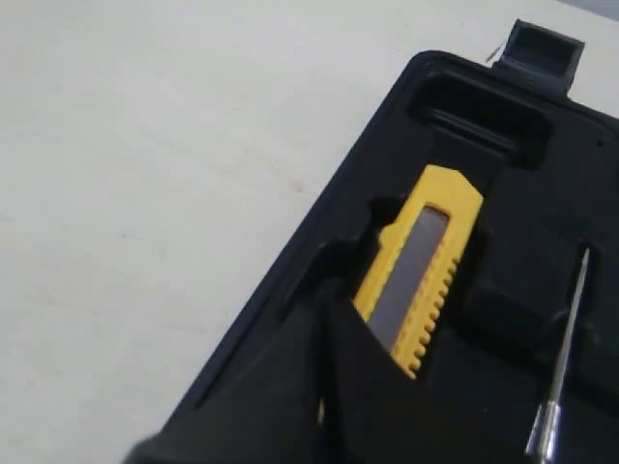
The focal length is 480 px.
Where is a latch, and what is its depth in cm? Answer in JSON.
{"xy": [546, 47], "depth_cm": 20.7}
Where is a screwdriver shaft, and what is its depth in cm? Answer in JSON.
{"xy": [561, 358], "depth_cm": 13.3}
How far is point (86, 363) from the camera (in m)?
0.138
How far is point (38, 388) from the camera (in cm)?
13.3
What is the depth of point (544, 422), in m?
0.125
